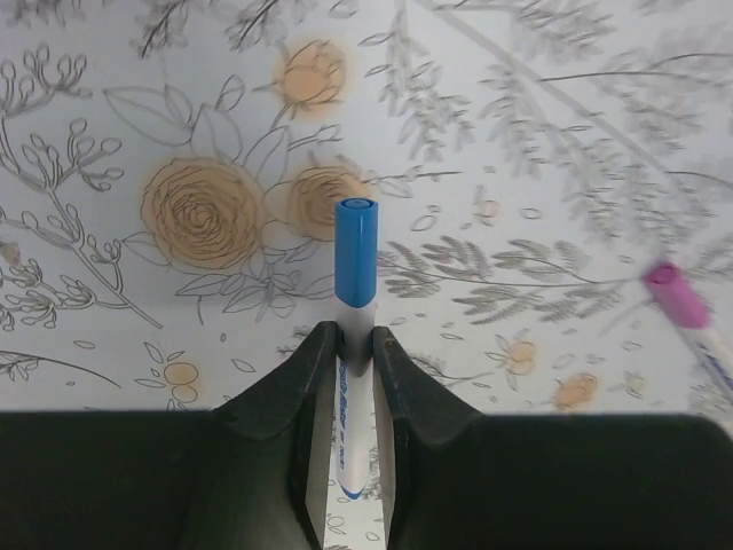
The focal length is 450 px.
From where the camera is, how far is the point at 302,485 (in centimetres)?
6.3

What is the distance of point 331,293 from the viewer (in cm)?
16.6

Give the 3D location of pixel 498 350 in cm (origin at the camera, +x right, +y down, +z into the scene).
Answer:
(5.9, 3.0, 18.7)

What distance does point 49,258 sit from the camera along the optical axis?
0.15m

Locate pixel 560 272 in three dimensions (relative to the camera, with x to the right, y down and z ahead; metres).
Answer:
(0.079, -0.003, 0.173)

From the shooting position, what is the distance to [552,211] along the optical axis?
161mm

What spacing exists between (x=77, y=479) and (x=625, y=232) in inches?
7.33

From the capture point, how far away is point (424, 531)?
0.06 m

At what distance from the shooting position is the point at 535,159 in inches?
5.99

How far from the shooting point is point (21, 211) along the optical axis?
0.14 meters

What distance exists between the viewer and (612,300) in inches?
7.19

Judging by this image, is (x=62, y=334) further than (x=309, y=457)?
Yes

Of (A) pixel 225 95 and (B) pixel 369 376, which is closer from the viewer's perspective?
(A) pixel 225 95

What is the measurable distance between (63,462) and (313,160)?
12.4 centimetres

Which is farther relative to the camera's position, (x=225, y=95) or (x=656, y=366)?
(x=656, y=366)

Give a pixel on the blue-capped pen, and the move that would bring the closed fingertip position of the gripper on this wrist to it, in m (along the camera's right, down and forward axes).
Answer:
(356, 245), offset (0.001, -0.027, -0.024)

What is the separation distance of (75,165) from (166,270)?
4.2 cm

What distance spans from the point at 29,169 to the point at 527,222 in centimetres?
16.4
